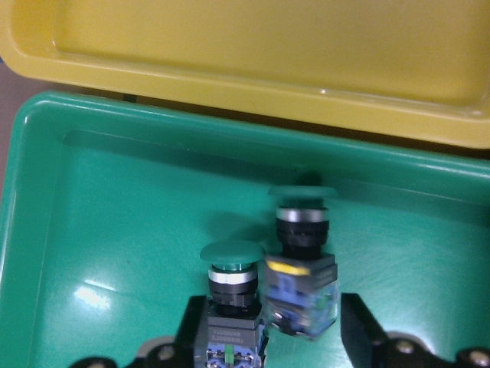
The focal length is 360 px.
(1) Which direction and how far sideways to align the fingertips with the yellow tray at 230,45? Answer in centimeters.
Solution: 2.3 cm to the left
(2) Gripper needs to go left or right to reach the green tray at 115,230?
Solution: left
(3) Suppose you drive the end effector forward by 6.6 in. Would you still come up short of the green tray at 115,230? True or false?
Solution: false
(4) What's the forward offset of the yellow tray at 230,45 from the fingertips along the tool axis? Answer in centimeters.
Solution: 8.5 cm
